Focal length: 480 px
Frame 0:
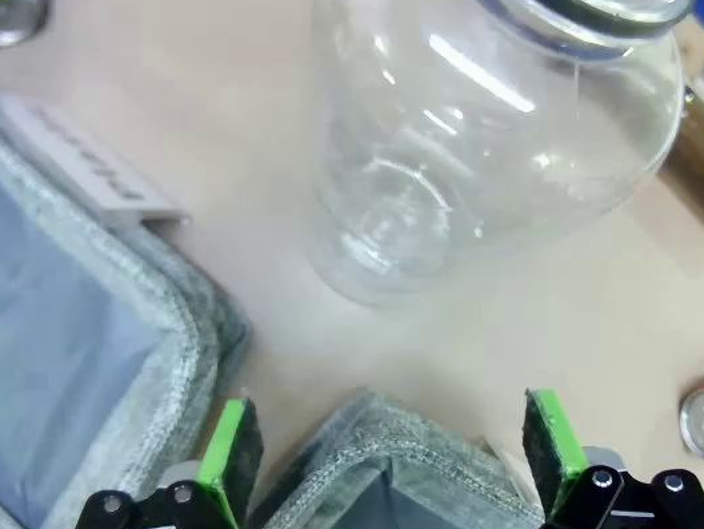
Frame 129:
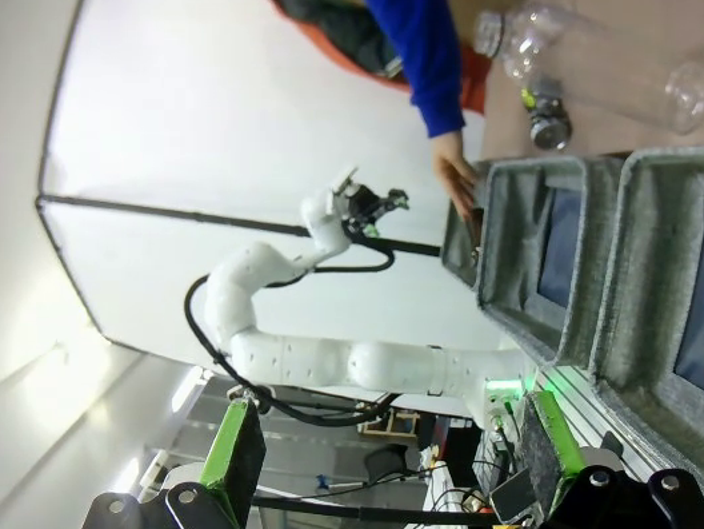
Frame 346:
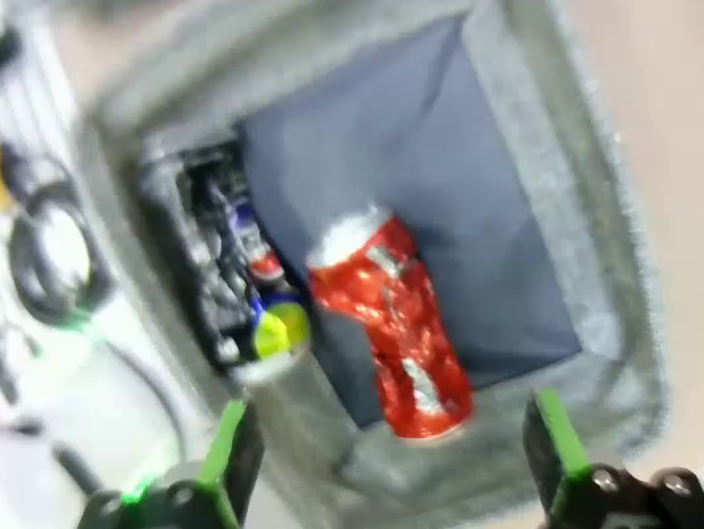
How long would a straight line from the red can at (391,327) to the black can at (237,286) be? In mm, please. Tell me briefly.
About 80 millimetres apart.
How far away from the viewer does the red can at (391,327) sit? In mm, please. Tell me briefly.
It's about 241 millimetres away.
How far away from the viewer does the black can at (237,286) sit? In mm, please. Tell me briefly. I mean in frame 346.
I'd say 241 millimetres.
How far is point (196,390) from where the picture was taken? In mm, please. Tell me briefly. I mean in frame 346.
Depth: 227 millimetres.
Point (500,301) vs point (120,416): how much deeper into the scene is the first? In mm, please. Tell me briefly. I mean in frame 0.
Something like 108 millimetres.
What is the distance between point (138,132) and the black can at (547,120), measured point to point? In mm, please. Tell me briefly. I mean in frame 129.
About 1284 millimetres apart.
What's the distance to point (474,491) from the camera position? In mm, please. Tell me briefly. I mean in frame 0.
Approximately 239 millimetres.
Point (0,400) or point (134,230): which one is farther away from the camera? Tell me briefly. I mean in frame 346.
Point (0,400) is the more distant one.
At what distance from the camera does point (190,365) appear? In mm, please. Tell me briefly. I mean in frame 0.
Its depth is about 154 millimetres.
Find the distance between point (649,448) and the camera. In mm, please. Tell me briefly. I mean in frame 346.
Around 212 millimetres.
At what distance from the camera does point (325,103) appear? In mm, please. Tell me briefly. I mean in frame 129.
Its depth is about 1396 millimetres.
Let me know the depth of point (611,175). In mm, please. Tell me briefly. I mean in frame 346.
Looks like 185 millimetres.
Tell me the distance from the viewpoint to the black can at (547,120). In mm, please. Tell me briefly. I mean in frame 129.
Estimated at 696 millimetres.
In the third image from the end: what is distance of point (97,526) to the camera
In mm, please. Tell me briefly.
Depth: 86 millimetres.
